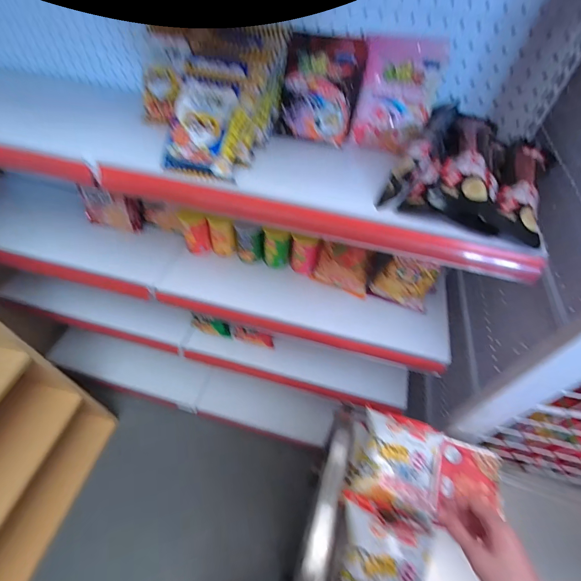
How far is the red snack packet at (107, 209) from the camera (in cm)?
87.3
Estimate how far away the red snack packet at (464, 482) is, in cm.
62.8
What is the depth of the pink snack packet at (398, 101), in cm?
57.1
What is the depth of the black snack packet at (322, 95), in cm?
58.0
